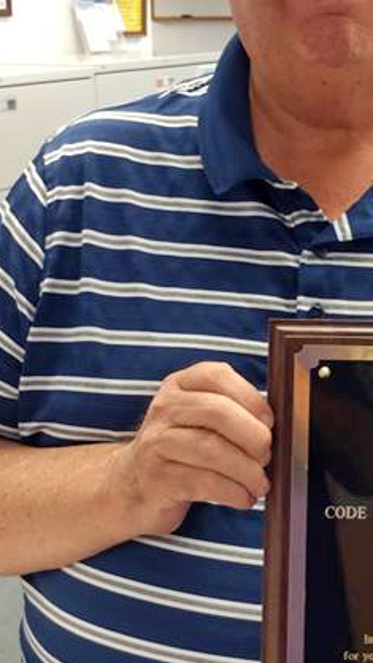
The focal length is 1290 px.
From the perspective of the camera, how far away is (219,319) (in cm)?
106

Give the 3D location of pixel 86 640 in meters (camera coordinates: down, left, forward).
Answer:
(0.26, 0.08, 1.09)

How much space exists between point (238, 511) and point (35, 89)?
3555mm

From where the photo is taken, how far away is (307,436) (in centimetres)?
86

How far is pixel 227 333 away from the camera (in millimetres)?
1057

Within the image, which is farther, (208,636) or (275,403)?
(208,636)

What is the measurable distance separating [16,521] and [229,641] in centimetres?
20

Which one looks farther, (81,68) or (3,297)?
(81,68)

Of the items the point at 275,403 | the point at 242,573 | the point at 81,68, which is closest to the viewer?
the point at 275,403

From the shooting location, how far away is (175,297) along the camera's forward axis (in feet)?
3.52

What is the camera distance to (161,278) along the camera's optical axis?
1.08m

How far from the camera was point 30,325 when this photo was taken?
3.66ft

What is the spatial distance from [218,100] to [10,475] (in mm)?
372

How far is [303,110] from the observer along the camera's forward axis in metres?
1.10

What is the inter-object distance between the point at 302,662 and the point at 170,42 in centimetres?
848

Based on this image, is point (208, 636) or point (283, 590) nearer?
point (283, 590)

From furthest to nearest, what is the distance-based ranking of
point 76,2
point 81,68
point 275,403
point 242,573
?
1. point 76,2
2. point 81,68
3. point 242,573
4. point 275,403

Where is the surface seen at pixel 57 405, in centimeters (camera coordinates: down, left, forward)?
(6, 11, 110)

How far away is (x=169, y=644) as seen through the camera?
1.05 meters

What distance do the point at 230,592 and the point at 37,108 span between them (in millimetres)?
3563

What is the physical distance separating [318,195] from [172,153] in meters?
0.14

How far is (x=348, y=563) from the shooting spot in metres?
0.87

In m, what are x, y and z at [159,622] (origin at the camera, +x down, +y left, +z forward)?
(0.24, 0.02, 1.05)
